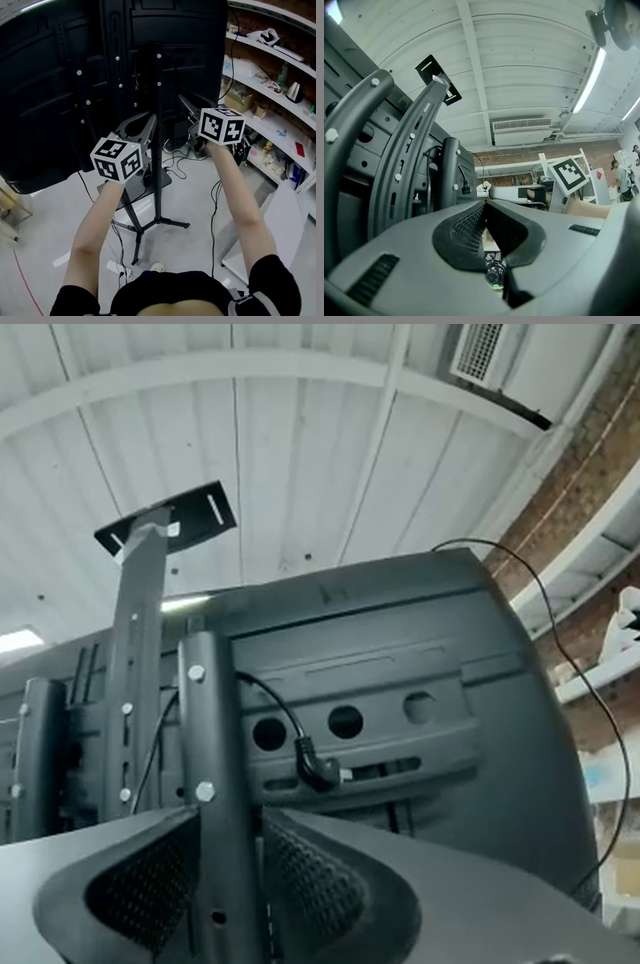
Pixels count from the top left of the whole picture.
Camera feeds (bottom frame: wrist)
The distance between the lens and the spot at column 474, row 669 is 36 centimeters.
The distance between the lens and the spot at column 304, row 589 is 46 centimeters.
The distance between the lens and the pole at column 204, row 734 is 18 centimeters.
